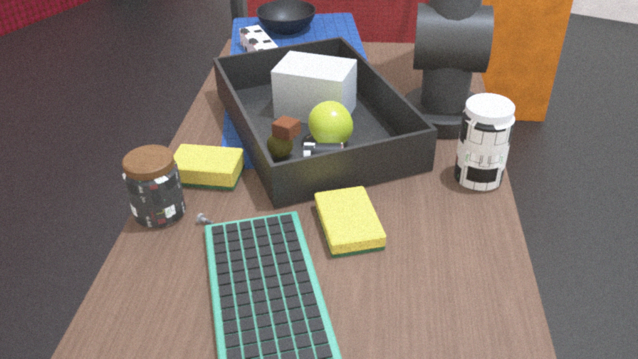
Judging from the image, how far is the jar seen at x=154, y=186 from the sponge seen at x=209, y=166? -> 4.7 inches
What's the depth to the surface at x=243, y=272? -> 28.8 inches
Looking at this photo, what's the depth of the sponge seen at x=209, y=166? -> 34.8 inches
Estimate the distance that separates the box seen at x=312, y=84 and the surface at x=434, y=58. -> 8.1 inches
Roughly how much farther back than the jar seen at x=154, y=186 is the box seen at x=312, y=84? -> 8.2 inches
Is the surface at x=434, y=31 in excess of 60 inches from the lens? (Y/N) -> N
